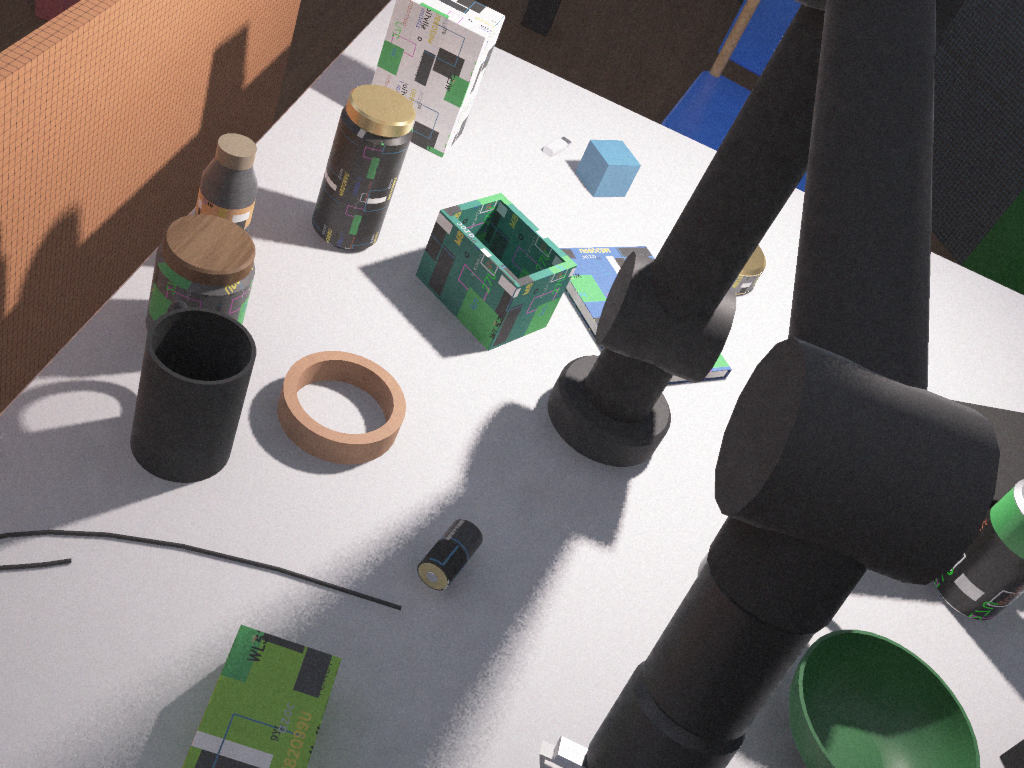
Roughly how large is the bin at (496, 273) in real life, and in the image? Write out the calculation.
True size ~ 14.1 cm
Edges: (437, 216), (548, 322)
Apparent size = sqrt((548 - 437)**2 + (322 - 216)**2) = 153 px
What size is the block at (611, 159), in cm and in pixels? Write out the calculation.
True size ~ 7.1 cm
Edges: (593, 196), (621, 140)
Apparent size = sqrt((621 - 593)**2 + (196 - 140)**2) = 63 px
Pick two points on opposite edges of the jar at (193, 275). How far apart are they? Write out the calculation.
True size ~ 6.9 cm
Edges: (154, 269), (251, 284)
Apparent size = sqrt((251 - 154)**2 + (284 - 269)**2) = 98 px
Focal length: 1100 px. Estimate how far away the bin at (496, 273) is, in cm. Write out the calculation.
Depth = focal length * true size / apparent size = 1100 * 14.1 / 153 = 101.4 cm
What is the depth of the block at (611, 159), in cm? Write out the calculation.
Depth = focal length * true size / apparent size = 1100 * 7.1 / 63 = 124.0 cm
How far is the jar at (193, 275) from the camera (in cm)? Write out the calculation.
Depth = focal length * true size / apparent size = 1100 * 6.9 / 98 = 77.4 cm
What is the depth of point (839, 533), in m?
0.435
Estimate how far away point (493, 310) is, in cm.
94.8
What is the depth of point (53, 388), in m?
0.783
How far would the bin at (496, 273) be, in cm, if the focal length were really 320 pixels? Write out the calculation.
Depth = focal length * true size / apparent size = 320 * 14.1 / 153 = 29.5 cm
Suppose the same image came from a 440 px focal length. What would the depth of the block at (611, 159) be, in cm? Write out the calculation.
Depth = focal length * true size / apparent size = 440 * 7.1 / 63 = 49.6 cm
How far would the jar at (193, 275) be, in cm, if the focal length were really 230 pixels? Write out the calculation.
Depth = focal length * true size / apparent size = 230 * 6.9 / 98 = 16.2 cm
